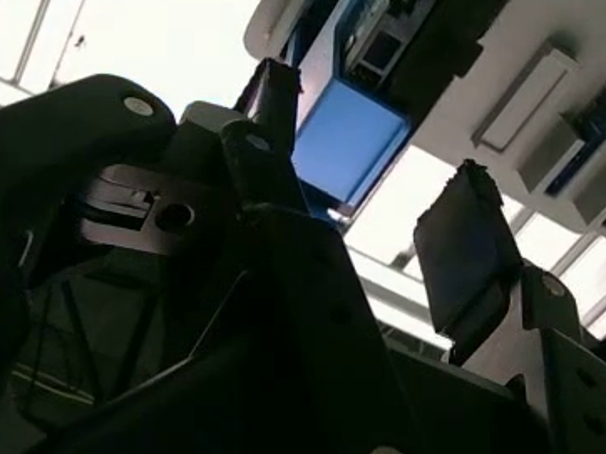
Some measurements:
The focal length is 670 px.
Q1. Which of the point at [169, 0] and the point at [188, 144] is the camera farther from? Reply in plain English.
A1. For the point at [169, 0] versus the point at [188, 144], the deeper object is the point at [169, 0].

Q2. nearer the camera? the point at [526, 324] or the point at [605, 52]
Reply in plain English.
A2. In this photo, of the point at [526, 324] and the point at [605, 52], the one closer to the camera is the point at [526, 324].

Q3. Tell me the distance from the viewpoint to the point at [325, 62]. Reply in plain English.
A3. Measured from the camera, the point at [325, 62] is 0.159 meters away.

